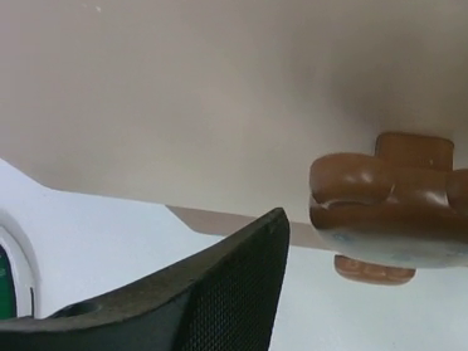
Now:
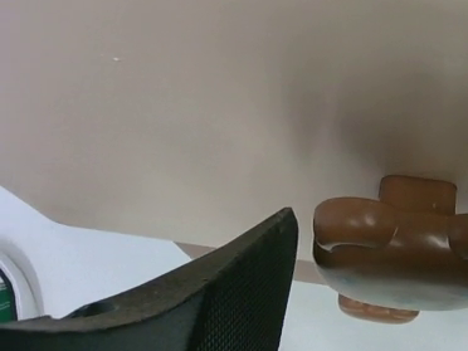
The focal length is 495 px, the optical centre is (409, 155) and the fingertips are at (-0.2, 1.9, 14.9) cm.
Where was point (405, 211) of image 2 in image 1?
[402, 167]
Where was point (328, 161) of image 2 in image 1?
[323, 120]
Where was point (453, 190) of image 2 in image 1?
[450, 147]
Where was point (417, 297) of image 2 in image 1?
[414, 254]
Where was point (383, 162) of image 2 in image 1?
[378, 120]
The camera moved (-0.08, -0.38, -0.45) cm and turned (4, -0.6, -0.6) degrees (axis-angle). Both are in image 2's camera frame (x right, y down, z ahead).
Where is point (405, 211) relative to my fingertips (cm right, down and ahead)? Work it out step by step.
In image 1: (402, 167)
Lens distortion: small
Corrected for the turn = (402, 167) rotated by (-4, 0.6, 0.6) degrees = (407, 202)
Shift in y = 202 - 211 = -9 px, too small to triangulate
Estimated depth ≈ 12.2 cm
Right of the camera = (x - centre x) · depth / focal length = (405 - 409) · 12.2 / 495 = -0.1 cm
Down from the camera = (y - centre y) · depth / focal length = (211 - 155) · 12.2 / 495 = 1.4 cm
From the fingertips = (right, down, depth) - fingertips = (-0.1, 1.4, 12.2) - (-0.2, 1.9, 14.9) = (0.1, -0.5, -2.7) cm
If I closed now, would that point be between the fingertips? no
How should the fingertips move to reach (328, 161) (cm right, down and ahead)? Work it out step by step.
In image 1: (323, 120)
Lens distortion: too large to triangulate
Estimated depth ≈ 13.5 cm
Right of the camera = (x - centre x) · depth / focal length = (328 - 409) · 13.5 / 495 = -2.2 cm
Down from the camera = (y - centre y) · depth / focal length = (161 - 155) · 13.5 / 495 = 0.2 cm
From the fingertips = (right, down, depth) - fingertips = (-2.2, 0.2, 13.5) - (-0.2, 1.9, 14.9) = (-2.0, -1.7, -1.4) cm
If I closed now, would that point be between the fingertips? no
